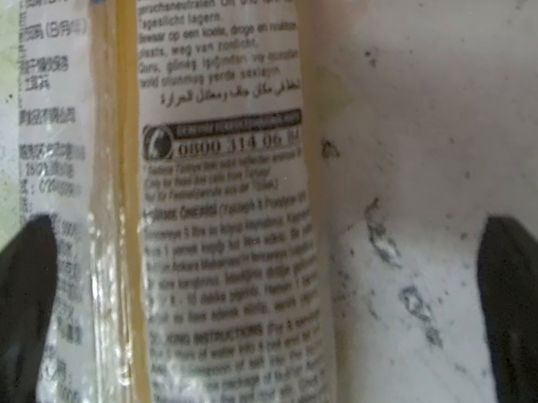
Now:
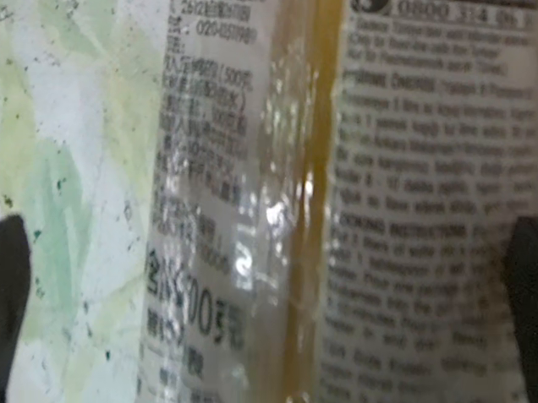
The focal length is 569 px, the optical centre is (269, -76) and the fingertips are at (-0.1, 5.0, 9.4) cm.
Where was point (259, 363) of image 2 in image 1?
out of view
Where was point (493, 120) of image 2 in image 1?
[272, 228]
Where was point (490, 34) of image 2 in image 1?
[259, 156]
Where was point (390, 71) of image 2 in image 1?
[178, 205]
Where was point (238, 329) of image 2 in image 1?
out of view
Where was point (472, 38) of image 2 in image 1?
[244, 163]
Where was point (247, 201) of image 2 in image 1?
[86, 339]
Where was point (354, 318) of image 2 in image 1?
out of view
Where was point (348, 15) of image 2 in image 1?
[141, 165]
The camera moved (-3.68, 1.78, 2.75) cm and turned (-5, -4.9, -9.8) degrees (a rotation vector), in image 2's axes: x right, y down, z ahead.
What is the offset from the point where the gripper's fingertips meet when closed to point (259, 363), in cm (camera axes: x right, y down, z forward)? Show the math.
Match in image 1: out of view, so can't triangulate
Depth by eye ~ 10.0 cm
Right of the camera ~ -0.2 cm
Down from the camera ~ 7.2 cm
From the fingertips = (right, down, depth) - fingertips = (-0.2, 7.2, 10.0) - (-0.1, 5.0, 9.4) = (-0.1, 2.2, 0.6) cm
Between the fingers? no
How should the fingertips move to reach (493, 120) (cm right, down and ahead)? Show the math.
Match in image 1: (272, 228)
Lens distortion: small
Without the rotation = (272, 228) rotated by (5, 4.9, 9.8) degrees = (274, 167)
Parallax in x = 274 - 493 = -219 px
Pixels from centre = 274 - 269 = 5 px
Depth = (focal length * move right - pixels from centre * move ahead) / parallax = (569 * (-3.68) - 5 * 2.75) / (-219) = (-2093.92 - 13.75) / (-219) = -2107.67 / (-219) = 9.6 cm
Right of the camera ~ 3.8 cm
Down from the camera ~ 3.1 cm
From the fingertips = (right, down, depth) - fingertips = (3.8, 3.1, 9.6) - (-0.1, 5.0, 9.4) = (3.9, -1.9, 0.2) cm
Between the fingers? maybe
